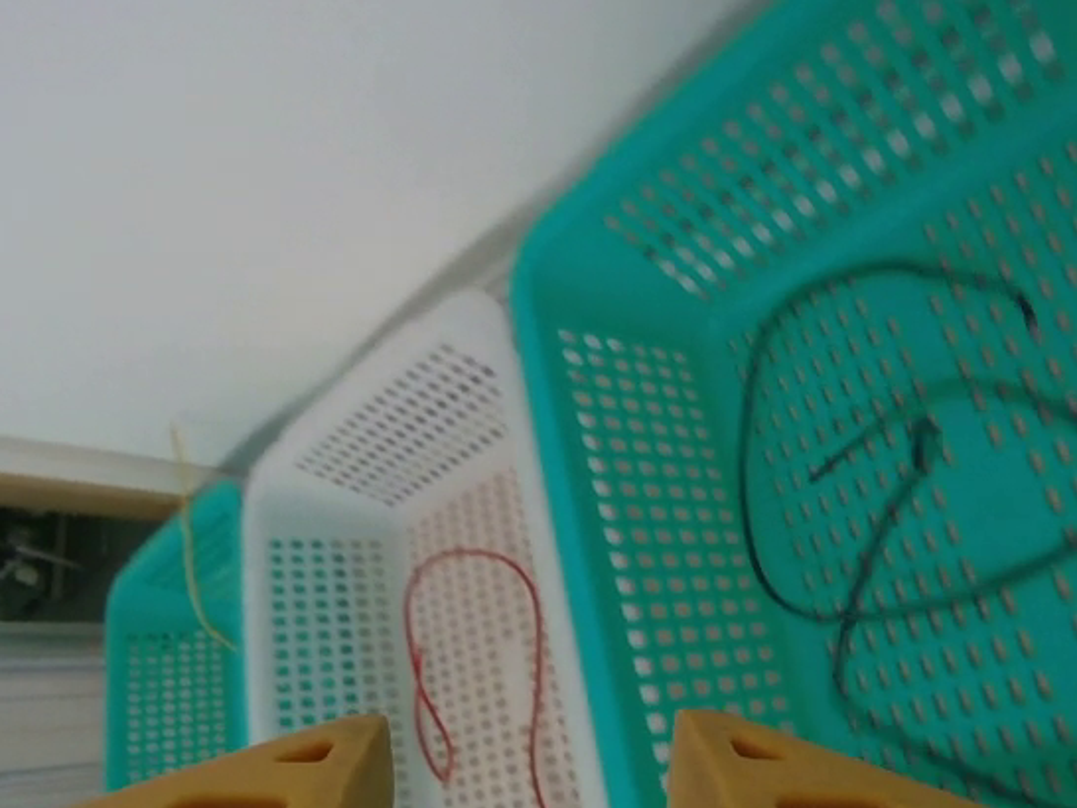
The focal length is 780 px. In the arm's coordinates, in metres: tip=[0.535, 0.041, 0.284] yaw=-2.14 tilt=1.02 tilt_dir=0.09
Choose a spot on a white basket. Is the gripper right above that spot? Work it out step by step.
White basket: at (395, 471)
Spot straight below the gripper: (1058, 706)
Gap right in the picture ≈ -0.346 m
Gap up in the picture ≈ 0.143 m
Picture right, in the arm's axes = (cos(yaw), sin(yaw)) = (cos(-2.14), sin(-2.14)) = (-0.539, -0.842)
Picture up, in the arm's axes = (-sin(yaw), cos(yaw)) = (0.842, -0.539)
Move = gap right × picture right + gap up × picture up = -0.346 × (-0.539, -0.842) + 0.143 × (0.842, -0.539) = (0.307, 0.214) m
Target = tip + move = (0.535, 0.041) + (0.307, 0.214) = (0.842, 0.255) m
Distance to move = √(0.307² + 0.214²) = 0.374 m
Lined up (within 0.02 m)? 0.374 ≥ 0.02, so no
